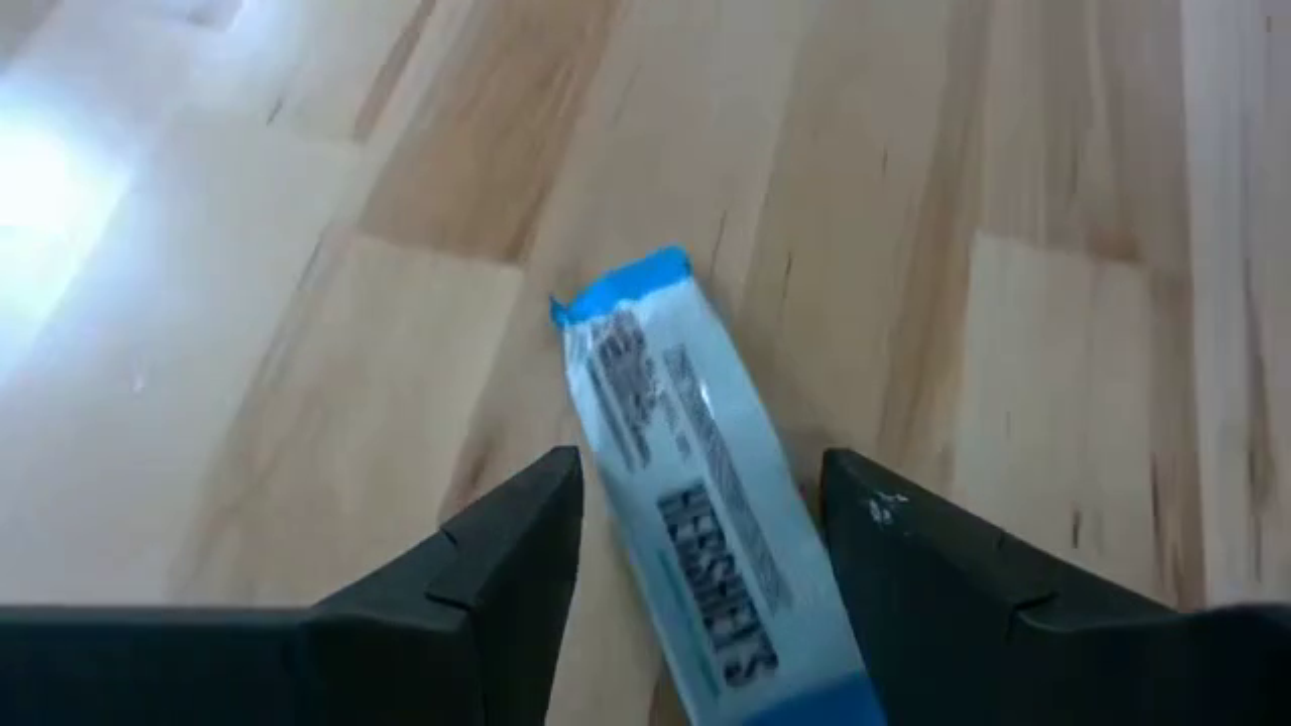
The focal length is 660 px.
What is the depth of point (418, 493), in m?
0.118
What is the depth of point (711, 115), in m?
0.146
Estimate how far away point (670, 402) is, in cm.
10.9
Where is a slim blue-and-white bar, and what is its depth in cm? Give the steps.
Position in the image: (686, 507)
Edge pixels: (623, 544), (794, 478)
Size in the image = sqrt((794 - 623)^2 + (544 - 478)^2) = 183 px
Real size: about 3.0 cm
Depth = focal length * real size / size in the image = 660 * 3.0 / 183 = 10.8 cm
